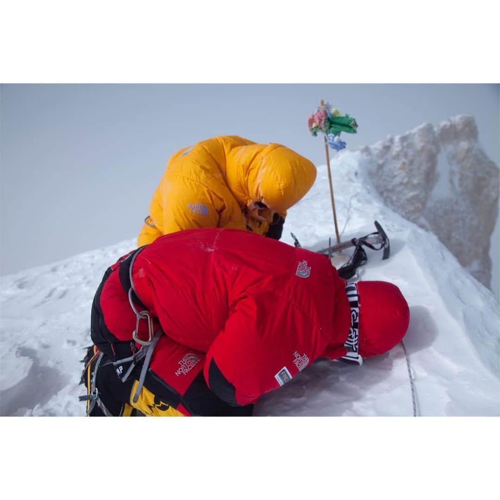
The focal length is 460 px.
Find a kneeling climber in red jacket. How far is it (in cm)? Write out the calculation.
Location: (225, 323)
Edges: (95, 343), (403, 298)
Span in the image = sqrt((403 - 95)^2 + (343 - 298)^2) = 311 px
Actual span: about 87.5 cm
Depth = focal length * actual span / span in the image = 460 * 87.5 / 311 = 129.4 cm
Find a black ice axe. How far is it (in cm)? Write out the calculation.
Location: (359, 250)
Edges: (295, 245), (389, 243)
Span in the image = sqrt((389 - 295)^2 + (245 - 243)^2) = 94 px
Actual span: about 41.6 cm
Depth = focal length * actual span / span in the image = 460 * 41.6 / 94 = 203.6 cm
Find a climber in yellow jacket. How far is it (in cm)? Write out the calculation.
Location: (227, 188)
Edges: (149, 206), (314, 170)
Span in the image = sqrt((314 - 149)^2 + (206 - 170)^2) = 169 px
Actual span: about 68.4 cm
Depth = focal length * actual span / span in the image = 460 * 68.4 / 169 = 186.2 cm
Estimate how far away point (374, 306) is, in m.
1.34
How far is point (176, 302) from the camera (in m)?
1.26
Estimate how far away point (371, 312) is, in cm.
133.4
